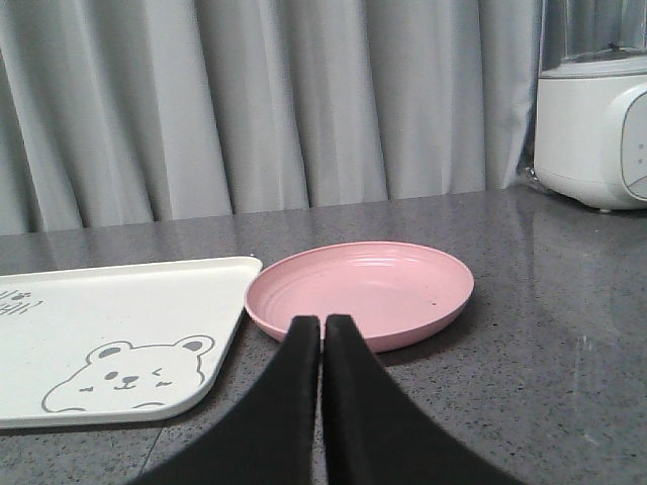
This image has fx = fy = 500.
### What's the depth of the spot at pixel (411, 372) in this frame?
Approximately 35.2 cm.

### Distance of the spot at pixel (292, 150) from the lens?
Approximately 78.9 cm.

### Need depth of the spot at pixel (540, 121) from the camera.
Approximately 70.0 cm.

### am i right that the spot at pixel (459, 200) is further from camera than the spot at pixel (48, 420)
Yes.

